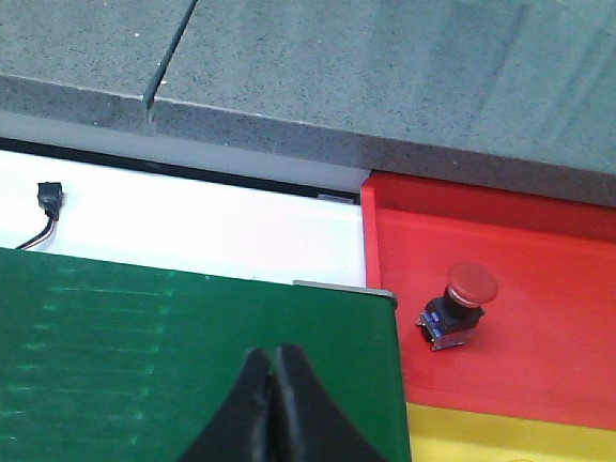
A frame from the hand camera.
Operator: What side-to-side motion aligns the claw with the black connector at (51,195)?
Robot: left: 20.9 centimeters
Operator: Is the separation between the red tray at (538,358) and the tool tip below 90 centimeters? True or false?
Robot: true
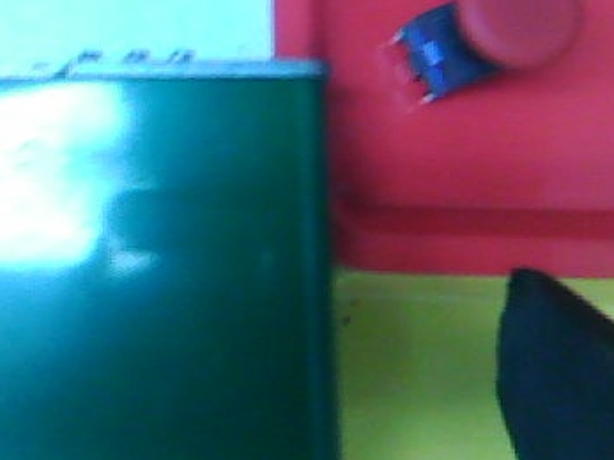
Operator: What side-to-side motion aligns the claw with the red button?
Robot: right: 8.6 centimeters
